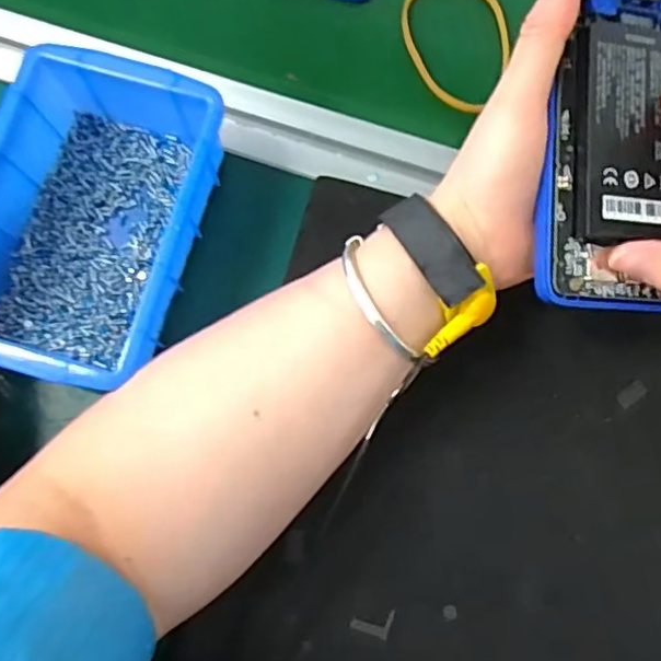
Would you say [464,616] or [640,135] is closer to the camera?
[640,135]

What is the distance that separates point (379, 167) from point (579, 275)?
0.127m

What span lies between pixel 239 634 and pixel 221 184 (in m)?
0.221

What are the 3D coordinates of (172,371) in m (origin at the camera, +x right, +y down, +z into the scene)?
(-0.065, 0.017, 0.258)

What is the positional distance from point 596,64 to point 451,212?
85 millimetres

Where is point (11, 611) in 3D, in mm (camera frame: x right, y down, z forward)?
(-98, 86, 195)

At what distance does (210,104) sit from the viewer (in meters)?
0.293

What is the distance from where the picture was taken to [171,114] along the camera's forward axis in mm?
316

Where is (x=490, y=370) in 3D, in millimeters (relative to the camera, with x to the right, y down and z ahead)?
(79, 20, 313)

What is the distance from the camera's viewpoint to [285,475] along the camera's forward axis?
0.839 feet

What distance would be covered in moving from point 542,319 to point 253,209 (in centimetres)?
15.9

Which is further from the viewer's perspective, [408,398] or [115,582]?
[408,398]

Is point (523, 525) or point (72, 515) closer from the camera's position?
point (72, 515)

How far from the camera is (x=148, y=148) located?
1.100ft

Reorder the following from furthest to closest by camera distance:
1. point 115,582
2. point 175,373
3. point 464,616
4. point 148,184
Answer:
point 148,184
point 464,616
point 175,373
point 115,582

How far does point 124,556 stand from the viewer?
0.236 metres

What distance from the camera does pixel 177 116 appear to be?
0.315 m

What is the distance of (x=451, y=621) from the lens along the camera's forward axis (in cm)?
29.2

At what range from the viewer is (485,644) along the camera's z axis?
0.291 m

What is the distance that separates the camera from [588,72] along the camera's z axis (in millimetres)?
262

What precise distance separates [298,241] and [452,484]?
0.474ft

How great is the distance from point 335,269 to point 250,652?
173 mm

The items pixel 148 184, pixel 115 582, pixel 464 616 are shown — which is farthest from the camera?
pixel 148 184
